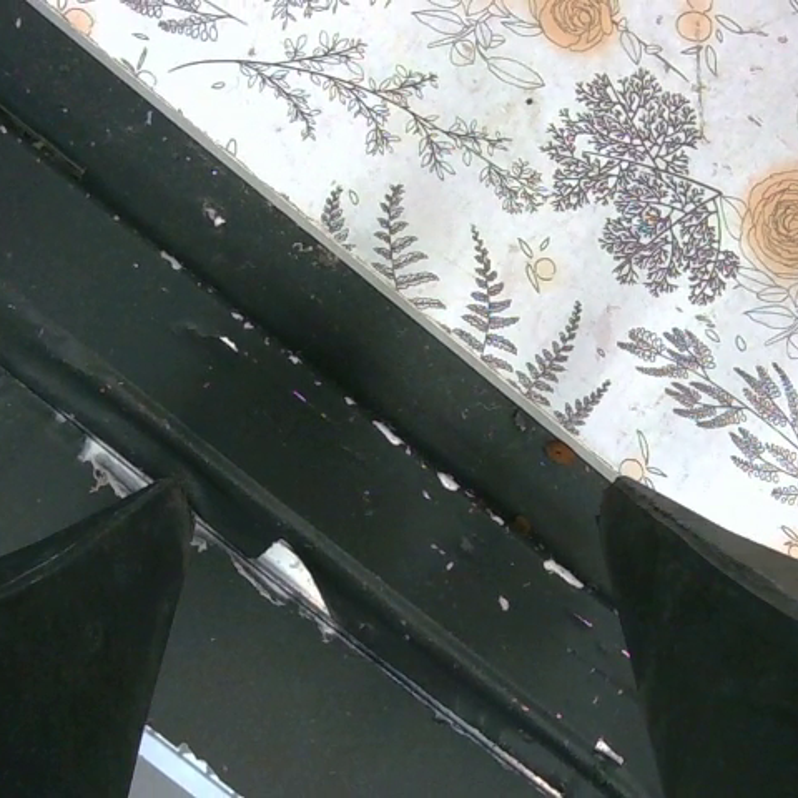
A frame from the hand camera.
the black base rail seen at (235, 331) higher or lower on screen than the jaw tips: higher
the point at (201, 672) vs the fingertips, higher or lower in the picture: lower
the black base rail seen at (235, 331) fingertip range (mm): 106
